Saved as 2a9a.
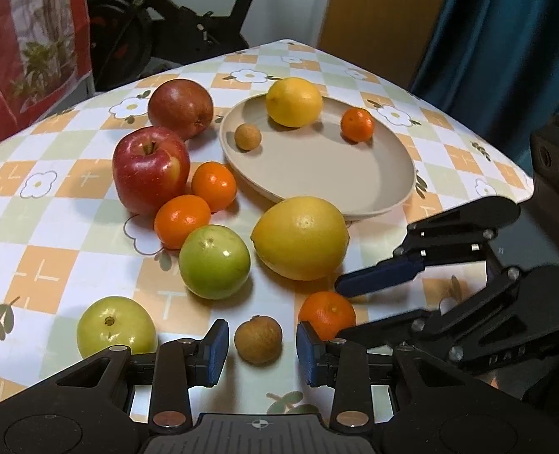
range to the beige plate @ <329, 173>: 0.296 m
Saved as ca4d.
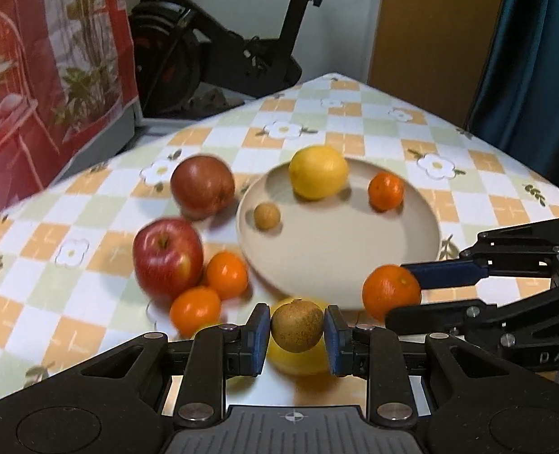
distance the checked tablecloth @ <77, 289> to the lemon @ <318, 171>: 0.264 m
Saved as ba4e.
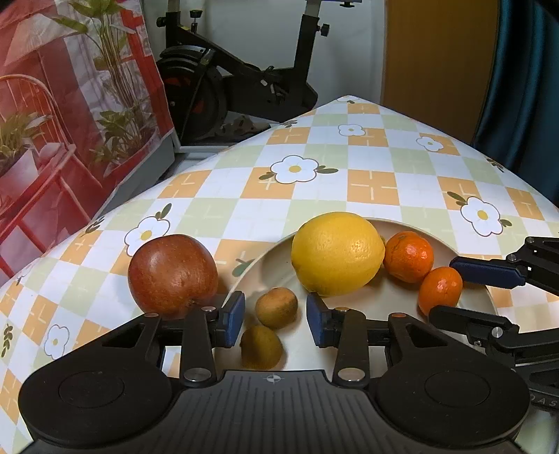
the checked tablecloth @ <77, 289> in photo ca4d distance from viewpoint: 0.281 m
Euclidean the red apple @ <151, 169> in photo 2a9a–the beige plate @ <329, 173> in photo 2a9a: 0.167 m
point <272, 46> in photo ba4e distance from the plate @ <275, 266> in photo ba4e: 1.235 m
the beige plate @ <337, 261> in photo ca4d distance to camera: 0.306 m
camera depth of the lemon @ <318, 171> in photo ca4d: 0.328 m
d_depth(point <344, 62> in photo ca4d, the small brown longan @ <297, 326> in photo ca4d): 1.194 m
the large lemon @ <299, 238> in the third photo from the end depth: 0.184 m
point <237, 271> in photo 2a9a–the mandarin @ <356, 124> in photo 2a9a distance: 0.221 m
